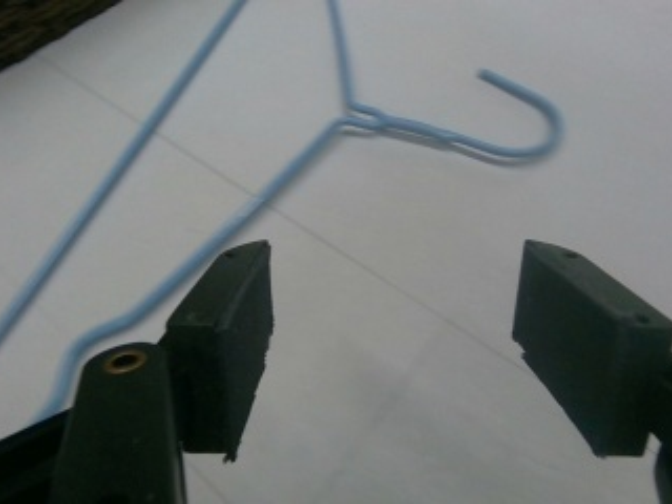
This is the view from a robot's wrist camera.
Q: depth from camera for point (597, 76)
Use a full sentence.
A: The camera sees point (597, 76) at a depth of 9.0 in.
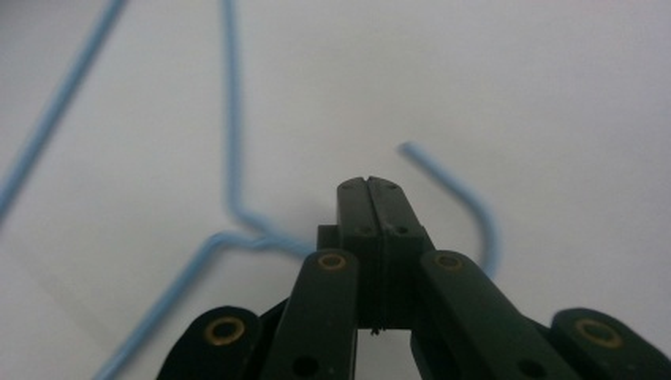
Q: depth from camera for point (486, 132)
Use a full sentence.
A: The camera sees point (486, 132) at a depth of 5.7 in.
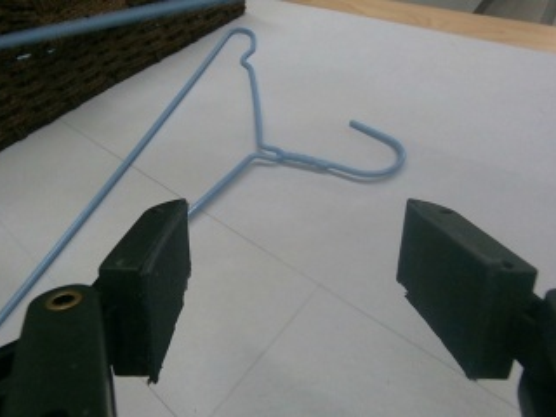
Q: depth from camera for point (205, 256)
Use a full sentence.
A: The camera sees point (205, 256) at a depth of 8.7 in.
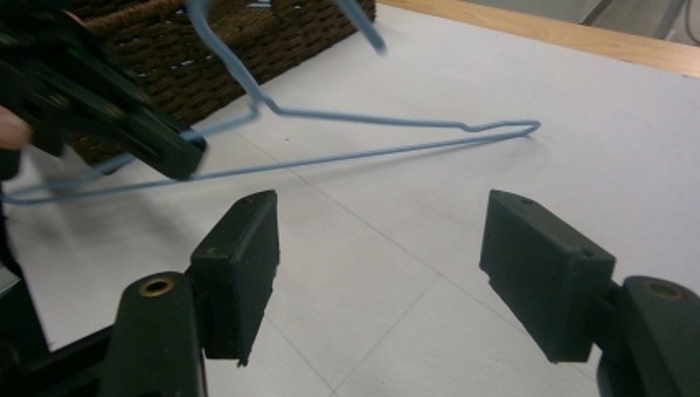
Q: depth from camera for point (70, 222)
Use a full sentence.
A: The camera sees point (70, 222) at a depth of 11.8 in.
